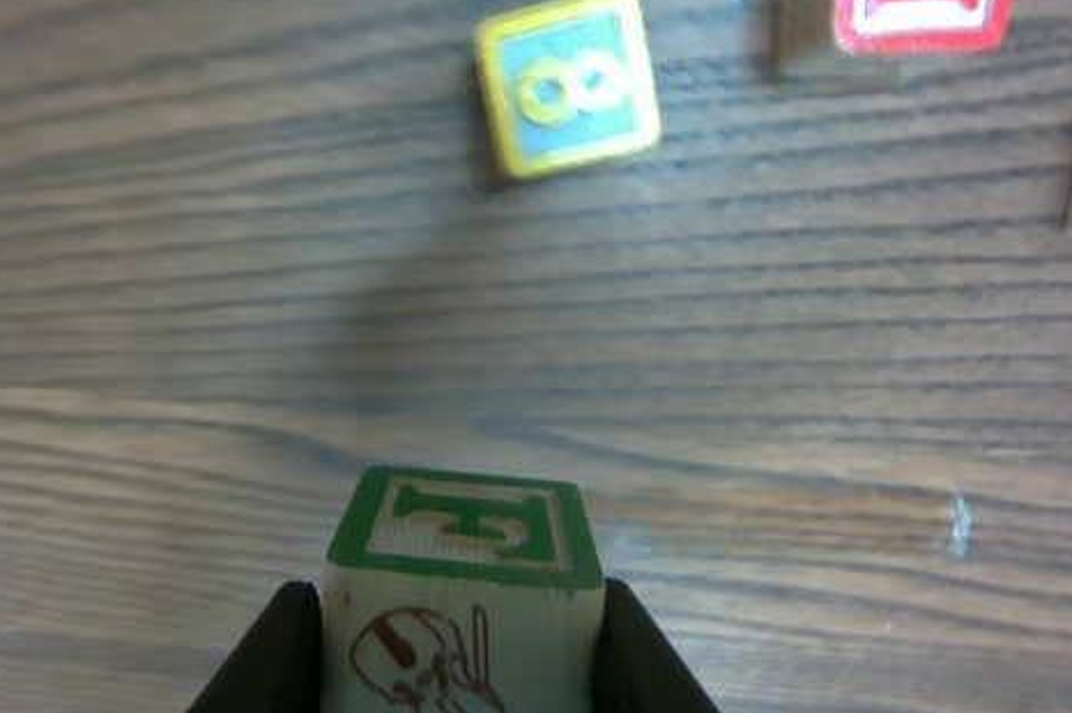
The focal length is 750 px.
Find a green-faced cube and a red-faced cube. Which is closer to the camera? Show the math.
Green-faced cube: pixel (463, 578), depth ~ 7.5 cm
Red-faced cube: pixel (882, 3), depth ~ 13.2 cm
Compare the depths: 7.5 < 13.2
Closer: green-faced cube
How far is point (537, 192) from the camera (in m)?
0.17
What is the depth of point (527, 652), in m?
0.07
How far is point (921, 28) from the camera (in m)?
0.13
